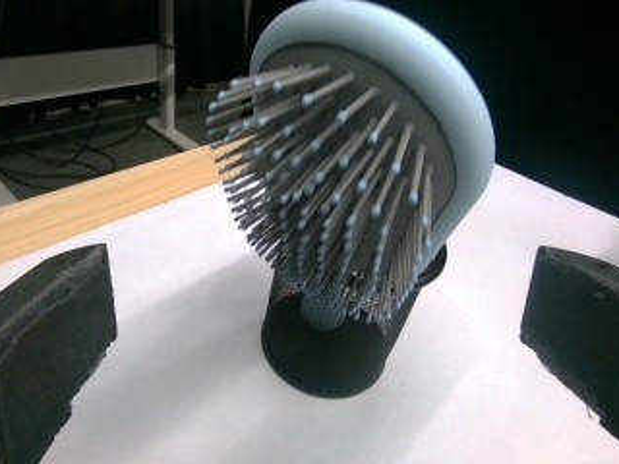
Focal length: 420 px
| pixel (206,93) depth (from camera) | 225 cm. |
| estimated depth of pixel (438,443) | 24 cm. |
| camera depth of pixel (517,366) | 30 cm. |
